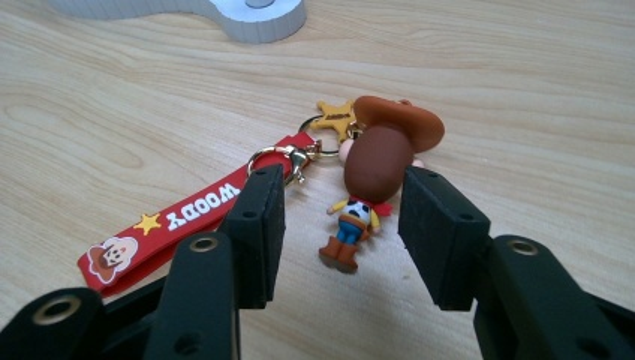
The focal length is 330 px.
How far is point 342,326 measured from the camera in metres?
0.118

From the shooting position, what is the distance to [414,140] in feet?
0.451

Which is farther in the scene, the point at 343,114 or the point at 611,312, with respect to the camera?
the point at 343,114

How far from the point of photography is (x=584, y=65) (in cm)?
18.8

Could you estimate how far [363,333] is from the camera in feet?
0.380

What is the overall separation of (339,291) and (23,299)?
124 millimetres

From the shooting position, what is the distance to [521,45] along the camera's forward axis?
0.200 m

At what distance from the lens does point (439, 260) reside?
0.077 m

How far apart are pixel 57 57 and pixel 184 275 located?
233 millimetres

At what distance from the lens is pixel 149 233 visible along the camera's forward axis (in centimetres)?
12.7

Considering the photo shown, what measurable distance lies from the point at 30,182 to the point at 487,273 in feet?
0.653

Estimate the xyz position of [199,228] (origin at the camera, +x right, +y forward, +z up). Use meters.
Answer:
(-0.048, 0.133, -0.020)

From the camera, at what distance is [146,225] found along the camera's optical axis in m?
0.129

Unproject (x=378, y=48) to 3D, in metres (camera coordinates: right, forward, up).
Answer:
(0.038, 0.204, 0.082)

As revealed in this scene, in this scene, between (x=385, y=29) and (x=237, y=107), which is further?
(x=385, y=29)

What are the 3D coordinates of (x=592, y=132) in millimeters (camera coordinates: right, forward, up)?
(137, 161, 23)

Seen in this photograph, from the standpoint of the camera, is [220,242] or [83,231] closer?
[220,242]

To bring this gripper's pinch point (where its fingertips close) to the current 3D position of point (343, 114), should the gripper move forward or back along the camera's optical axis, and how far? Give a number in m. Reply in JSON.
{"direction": "forward", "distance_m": 0.055}

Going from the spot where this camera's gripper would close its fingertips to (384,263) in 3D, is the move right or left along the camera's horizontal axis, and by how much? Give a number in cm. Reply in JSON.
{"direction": "right", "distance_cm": 1.8}

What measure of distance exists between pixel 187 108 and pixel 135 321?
5.57 inches

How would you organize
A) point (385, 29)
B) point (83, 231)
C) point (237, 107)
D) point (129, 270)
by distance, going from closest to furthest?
point (129, 270)
point (83, 231)
point (237, 107)
point (385, 29)

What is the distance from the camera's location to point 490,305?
6.7cm

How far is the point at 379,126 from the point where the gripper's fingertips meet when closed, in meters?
0.040

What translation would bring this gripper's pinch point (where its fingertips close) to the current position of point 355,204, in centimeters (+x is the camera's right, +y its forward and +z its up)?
(0.7, 1.8, -0.3)

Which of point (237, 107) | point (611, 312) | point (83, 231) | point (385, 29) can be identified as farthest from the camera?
point (385, 29)

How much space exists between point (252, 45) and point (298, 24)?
0.034 m

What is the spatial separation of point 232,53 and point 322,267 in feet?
0.492
